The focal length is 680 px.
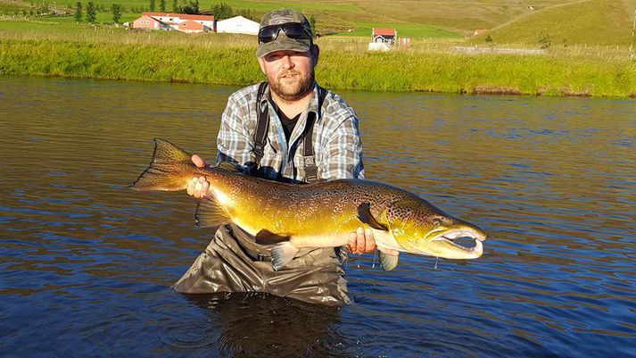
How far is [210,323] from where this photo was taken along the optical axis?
4.73 meters

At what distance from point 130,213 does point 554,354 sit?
4.94 m

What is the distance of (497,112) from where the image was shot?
20.8 m

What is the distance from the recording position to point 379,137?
48.2 ft

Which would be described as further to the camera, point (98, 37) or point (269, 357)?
point (98, 37)

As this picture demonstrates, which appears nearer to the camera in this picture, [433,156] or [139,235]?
[139,235]

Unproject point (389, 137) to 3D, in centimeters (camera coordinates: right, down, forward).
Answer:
(153, -88, 1463)

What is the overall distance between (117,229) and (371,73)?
2140 cm

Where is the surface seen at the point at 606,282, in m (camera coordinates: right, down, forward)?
(2.58, 0.93, 6.11)

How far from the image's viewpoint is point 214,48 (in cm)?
2784

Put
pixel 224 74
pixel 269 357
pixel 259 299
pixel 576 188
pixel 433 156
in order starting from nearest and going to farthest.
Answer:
pixel 269 357, pixel 259 299, pixel 576 188, pixel 433 156, pixel 224 74

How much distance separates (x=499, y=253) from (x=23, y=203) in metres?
5.35

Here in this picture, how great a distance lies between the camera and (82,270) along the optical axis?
573cm

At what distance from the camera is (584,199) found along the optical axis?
9.59m

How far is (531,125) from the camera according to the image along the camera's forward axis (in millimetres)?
17766

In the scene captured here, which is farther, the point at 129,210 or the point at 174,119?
the point at 174,119

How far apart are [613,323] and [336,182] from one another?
2.65m

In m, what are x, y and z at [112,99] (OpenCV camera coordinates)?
(-5.74, -2.22, 19.09)

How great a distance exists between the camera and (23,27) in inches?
1980

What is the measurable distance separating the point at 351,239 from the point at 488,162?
8.83 m

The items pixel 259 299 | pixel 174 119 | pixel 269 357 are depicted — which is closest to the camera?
pixel 269 357

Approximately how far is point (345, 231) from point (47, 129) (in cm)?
1103

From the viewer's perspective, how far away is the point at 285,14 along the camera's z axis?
4.66 meters
